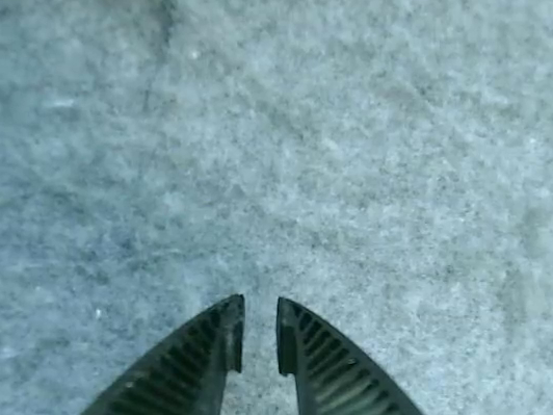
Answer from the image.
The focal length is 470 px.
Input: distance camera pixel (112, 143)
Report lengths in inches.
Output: around 5.0 in
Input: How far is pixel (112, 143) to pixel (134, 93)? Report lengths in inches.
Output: around 0.6 in
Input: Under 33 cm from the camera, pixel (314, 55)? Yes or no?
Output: yes
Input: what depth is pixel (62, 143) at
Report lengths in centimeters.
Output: around 12.4 cm
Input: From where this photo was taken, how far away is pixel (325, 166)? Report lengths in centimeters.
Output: around 13.5 cm
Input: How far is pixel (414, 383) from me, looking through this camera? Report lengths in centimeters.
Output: around 13.4 cm
